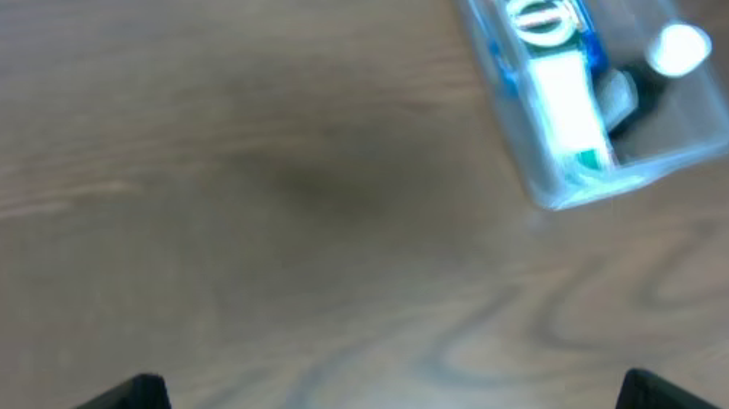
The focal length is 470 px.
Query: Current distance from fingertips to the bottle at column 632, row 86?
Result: 36.8 centimetres from the fingertips.
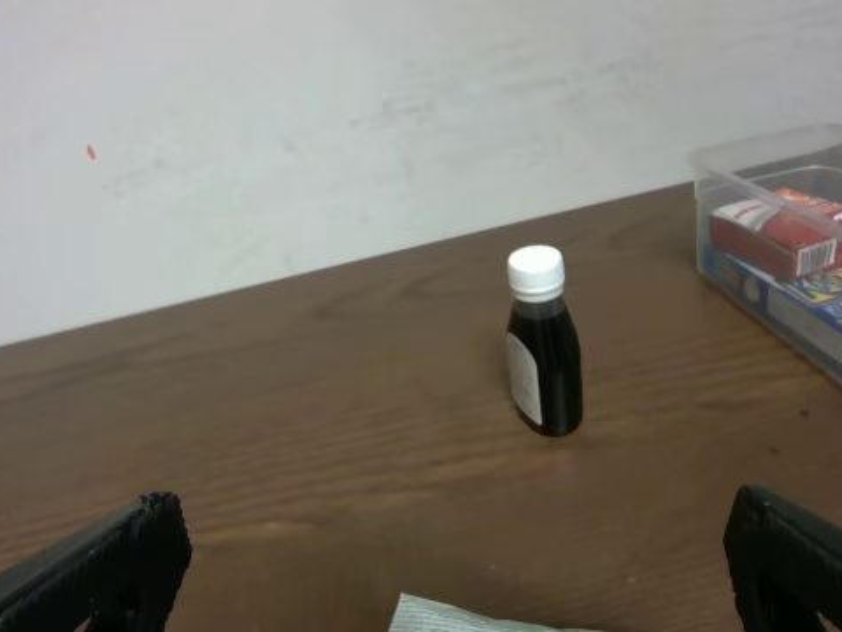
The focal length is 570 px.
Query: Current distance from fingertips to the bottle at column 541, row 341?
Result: 22.5 centimetres from the fingertips.
